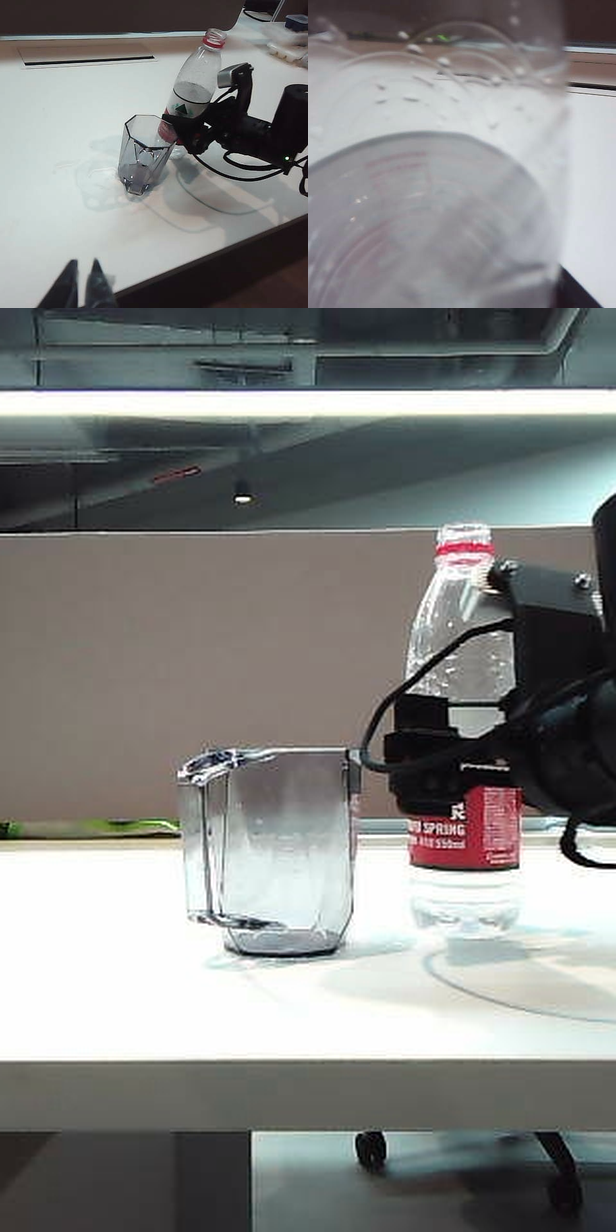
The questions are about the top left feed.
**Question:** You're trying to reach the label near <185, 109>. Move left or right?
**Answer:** right

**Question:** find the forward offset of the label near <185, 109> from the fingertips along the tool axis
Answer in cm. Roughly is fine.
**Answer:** around 38cm

